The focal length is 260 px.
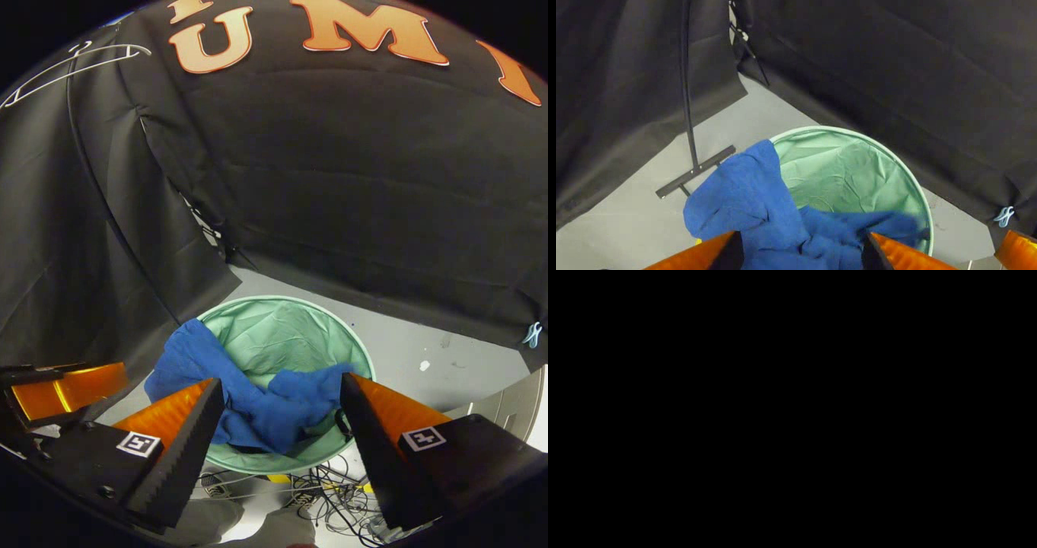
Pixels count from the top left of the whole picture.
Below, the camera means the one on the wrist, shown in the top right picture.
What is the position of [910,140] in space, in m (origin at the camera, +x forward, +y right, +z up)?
(0.951, 0.463, -0.025)

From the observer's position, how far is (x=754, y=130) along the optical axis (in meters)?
1.015

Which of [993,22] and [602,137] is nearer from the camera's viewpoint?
[993,22]

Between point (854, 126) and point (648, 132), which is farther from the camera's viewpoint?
point (854, 126)

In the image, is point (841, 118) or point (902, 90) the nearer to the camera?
point (902, 90)

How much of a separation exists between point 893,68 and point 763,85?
60.3 cm

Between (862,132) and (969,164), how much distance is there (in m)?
0.506

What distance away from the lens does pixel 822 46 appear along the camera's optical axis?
822mm

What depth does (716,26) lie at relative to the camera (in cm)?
78.5

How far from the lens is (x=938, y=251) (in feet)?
2.927

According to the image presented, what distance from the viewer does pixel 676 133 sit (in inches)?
36.06

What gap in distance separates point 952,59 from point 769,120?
74.8 centimetres

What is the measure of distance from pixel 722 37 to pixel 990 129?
1054 mm

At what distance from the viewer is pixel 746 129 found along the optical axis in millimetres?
1012

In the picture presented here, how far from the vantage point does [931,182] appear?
3.409ft

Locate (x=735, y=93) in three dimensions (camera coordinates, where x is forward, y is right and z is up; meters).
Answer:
(1.063, -0.268, 0.204)

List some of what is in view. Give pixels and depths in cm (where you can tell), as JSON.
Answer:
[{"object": "thin black stand pole", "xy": [684, 40], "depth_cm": 38.2}, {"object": "round pale green laundry hamper", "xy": [873, 166]}, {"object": "blue garment", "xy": [778, 229]}]

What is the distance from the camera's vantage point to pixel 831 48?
31.97 inches
